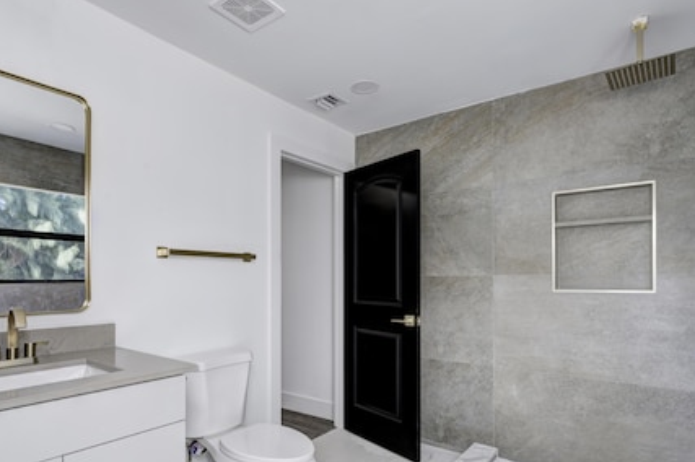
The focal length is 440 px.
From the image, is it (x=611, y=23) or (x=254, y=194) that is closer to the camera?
(x=611, y=23)

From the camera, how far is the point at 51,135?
1.71m

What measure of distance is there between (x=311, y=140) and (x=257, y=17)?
116 centimetres

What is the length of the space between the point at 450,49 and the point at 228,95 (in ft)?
3.93

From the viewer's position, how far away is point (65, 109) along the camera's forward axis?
1768 millimetres

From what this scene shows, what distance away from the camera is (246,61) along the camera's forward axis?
2.37 m

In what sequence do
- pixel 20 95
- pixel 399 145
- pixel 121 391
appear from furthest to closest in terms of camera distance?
pixel 399 145, pixel 20 95, pixel 121 391

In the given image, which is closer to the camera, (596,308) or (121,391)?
(121,391)

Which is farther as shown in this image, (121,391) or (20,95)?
(20,95)

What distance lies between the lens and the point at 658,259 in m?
2.32

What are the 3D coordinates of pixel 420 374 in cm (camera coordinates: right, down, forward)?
(49, 99, 292)

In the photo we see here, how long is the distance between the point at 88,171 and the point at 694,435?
3076mm

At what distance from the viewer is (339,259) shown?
339cm

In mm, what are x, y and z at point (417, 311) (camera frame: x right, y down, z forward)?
(433, 519, 2736)

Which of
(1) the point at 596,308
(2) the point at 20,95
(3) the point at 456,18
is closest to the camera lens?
(2) the point at 20,95

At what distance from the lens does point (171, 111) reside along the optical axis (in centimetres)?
218

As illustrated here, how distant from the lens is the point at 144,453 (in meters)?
1.31

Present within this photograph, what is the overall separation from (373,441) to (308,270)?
1470 mm

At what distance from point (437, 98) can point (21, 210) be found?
2331 mm

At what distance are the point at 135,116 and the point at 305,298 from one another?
2.11 m

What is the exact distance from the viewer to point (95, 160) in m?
1.83

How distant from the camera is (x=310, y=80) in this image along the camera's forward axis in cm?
259

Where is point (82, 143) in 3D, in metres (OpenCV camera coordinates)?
(-1.10, -0.35, 1.79)
